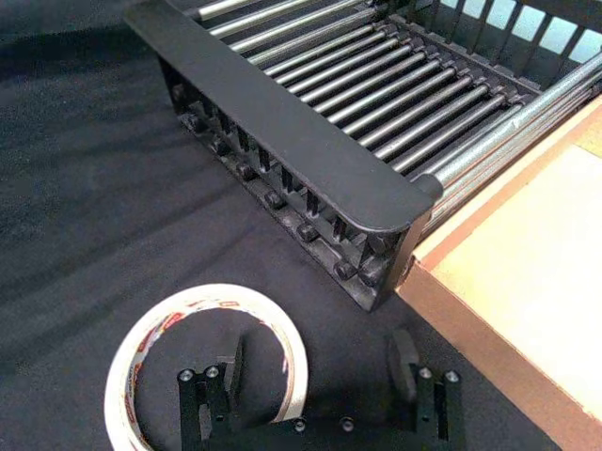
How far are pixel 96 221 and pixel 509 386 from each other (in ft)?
0.82

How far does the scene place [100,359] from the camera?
0.607ft

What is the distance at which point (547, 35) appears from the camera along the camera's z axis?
1.176 ft

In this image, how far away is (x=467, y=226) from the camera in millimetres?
204

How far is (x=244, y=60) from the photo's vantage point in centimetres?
18.7

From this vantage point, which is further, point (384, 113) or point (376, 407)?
point (384, 113)

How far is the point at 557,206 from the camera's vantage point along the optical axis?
9.45 inches

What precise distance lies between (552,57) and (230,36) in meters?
0.30

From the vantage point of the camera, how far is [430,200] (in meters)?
0.13

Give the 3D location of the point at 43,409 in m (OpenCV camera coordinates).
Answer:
(-0.121, 0.083, 0.171)

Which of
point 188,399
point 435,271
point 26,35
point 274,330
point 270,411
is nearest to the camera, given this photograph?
point 188,399

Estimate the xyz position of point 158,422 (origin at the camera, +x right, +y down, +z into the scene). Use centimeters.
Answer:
(-6.6, 8.8, 16.8)

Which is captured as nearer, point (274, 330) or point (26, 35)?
point (274, 330)

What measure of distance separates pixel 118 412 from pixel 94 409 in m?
0.02

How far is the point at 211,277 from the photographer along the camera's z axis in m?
0.21

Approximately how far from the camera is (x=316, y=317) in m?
0.20

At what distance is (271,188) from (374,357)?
12.1 centimetres
